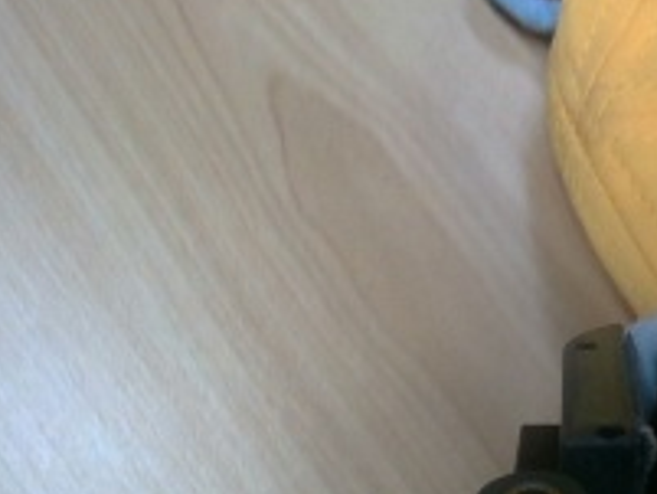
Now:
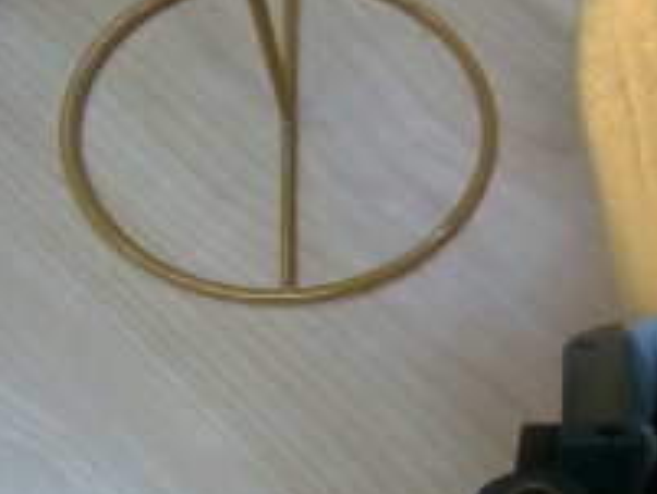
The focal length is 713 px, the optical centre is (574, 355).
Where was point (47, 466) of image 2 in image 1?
[369, 139]
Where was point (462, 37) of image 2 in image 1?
out of view
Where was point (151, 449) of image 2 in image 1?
[507, 151]
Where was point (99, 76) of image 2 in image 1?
out of view
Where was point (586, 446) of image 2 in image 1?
on the gripper
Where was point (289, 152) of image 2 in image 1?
out of view
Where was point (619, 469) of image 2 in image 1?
on the gripper
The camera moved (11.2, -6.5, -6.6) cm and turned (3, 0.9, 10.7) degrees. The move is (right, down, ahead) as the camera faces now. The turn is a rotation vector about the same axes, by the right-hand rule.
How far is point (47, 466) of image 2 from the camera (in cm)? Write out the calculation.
Same point in image 1: (369, 139)
Lens distortion: small
Without the rotation = (369, 139) rotated by (-3, -0.9, -10.7) degrees = (327, 220)
Parallax in x = 327 − 47 = 280 px
Pixels from centre = 327 − 574 = -247 px
Depth = (focal length × move right − pixels from centre × move ahead) / parallax = (713 × 11.2 − (-247) × (-6.6)) / 280 = (7985.6 − 1630.2) / 280 = 6355.4 / 280 = 22.7 cm
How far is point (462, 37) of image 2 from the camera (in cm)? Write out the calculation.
Same point in image 1: out of view, so can't triangulate
Depth by eye ≈ 30.9 cm
